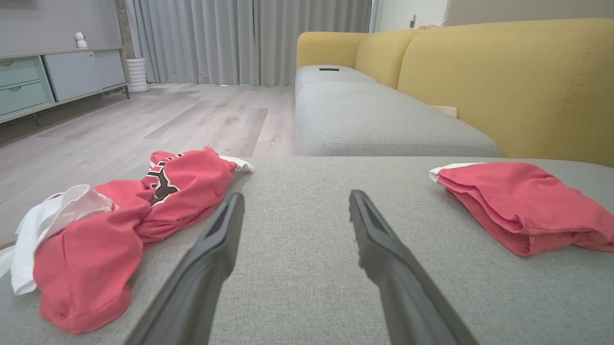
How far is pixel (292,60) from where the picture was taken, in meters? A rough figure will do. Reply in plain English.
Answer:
In this image, the depth of pixel (292,60) is roughly 3.72 meters.
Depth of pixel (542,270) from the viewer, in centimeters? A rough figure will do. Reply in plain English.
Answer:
The camera sees pixel (542,270) at a depth of 27 centimeters.
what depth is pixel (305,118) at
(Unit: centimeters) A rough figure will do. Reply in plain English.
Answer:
From the lens, pixel (305,118) is about 104 centimeters away.
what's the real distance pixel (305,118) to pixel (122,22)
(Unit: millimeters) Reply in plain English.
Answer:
The real-world distance between pixel (305,118) and pixel (122,22) is approximately 3032 millimeters.
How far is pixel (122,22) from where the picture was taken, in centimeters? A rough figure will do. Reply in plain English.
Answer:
The z-distance from the camera to pixel (122,22) is 279 centimeters.
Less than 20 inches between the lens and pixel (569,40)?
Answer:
No.
